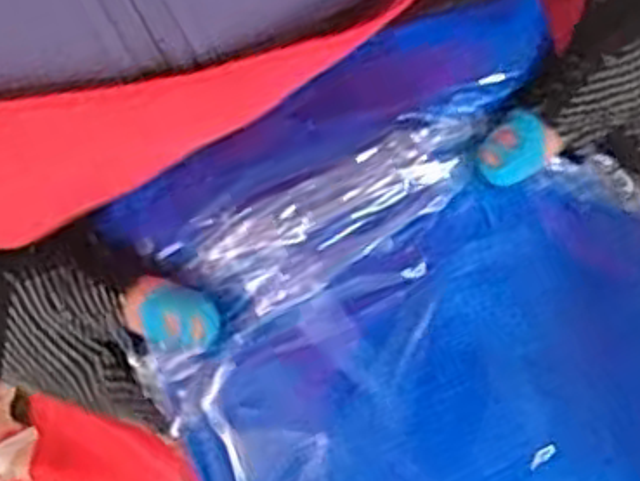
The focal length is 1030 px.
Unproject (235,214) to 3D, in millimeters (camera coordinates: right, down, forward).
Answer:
(-28, -8, 357)

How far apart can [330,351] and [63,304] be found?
9.8 cm

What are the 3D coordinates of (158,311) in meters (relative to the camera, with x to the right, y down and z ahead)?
(-0.053, 0.024, 0.351)

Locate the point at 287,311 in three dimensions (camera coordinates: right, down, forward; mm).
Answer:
(-10, 24, 340)

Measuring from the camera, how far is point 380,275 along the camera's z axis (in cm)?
33.6

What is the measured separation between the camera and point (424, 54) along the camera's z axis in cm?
37.3

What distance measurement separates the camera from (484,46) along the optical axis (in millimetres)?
376

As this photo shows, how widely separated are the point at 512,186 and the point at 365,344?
2.97 inches

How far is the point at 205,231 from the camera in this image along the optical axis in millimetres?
362

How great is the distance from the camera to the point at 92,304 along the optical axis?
0.362 meters

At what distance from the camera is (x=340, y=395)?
323 mm

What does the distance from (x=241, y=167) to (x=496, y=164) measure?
8.7 centimetres

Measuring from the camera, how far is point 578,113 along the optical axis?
357mm

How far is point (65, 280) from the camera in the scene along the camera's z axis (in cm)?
36.3

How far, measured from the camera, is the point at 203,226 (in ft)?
1.188
